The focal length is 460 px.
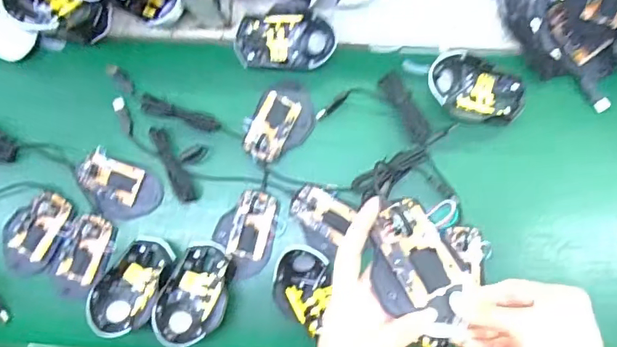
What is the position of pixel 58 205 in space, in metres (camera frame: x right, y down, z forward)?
(-0.311, 0.042, 0.598)

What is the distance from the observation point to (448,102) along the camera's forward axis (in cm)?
55.7

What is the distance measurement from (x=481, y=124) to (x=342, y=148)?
6.88 inches

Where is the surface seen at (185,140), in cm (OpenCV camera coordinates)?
(-15.2, -3.9, 59.1)

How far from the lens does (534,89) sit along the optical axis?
0.553 m

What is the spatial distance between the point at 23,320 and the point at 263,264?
12.35 inches

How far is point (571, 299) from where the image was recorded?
330mm

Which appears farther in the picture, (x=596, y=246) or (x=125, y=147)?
(x=125, y=147)

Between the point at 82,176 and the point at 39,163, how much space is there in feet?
0.223

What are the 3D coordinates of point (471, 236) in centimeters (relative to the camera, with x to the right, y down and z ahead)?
(19.7, 7.6, 53.9)

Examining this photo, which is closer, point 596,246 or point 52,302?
point 596,246

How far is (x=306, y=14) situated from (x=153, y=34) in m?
0.206

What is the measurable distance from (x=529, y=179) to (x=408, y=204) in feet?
0.863

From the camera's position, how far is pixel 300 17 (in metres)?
0.581

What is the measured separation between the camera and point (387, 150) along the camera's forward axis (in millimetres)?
604

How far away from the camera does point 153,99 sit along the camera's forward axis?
0.596 m

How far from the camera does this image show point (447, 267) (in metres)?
0.358

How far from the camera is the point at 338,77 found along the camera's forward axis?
61.3cm

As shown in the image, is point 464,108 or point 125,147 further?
point 125,147

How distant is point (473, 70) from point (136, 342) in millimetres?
531

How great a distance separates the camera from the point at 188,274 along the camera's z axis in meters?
0.572
